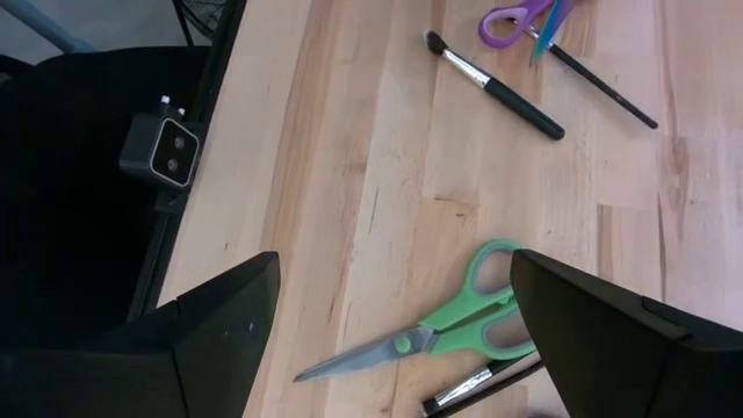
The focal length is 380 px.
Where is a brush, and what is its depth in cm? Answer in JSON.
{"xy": [496, 88], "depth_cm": 30.1}
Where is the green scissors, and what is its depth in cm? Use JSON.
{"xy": [437, 337], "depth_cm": 25.5}
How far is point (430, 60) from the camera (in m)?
0.323
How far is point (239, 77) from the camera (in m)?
0.332
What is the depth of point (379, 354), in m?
0.260
